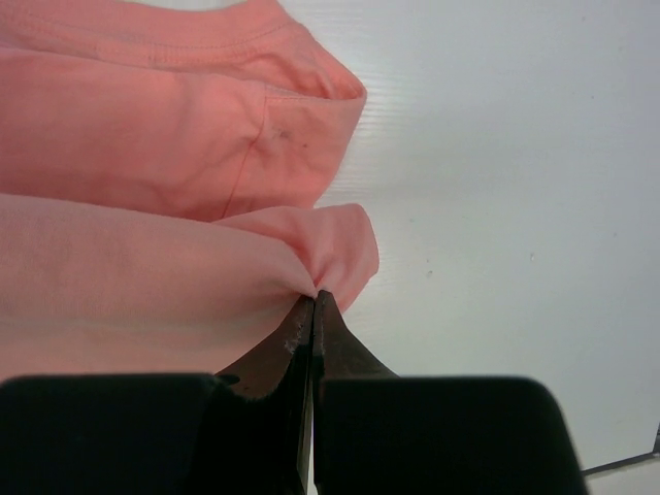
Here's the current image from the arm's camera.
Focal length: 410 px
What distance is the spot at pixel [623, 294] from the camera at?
36.8 centimeters

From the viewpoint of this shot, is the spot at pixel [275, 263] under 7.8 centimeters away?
no

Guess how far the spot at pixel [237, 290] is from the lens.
14.2 centimeters

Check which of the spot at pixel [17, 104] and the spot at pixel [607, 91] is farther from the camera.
the spot at pixel [607, 91]

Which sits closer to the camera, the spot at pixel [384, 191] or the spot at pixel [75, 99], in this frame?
the spot at pixel [75, 99]

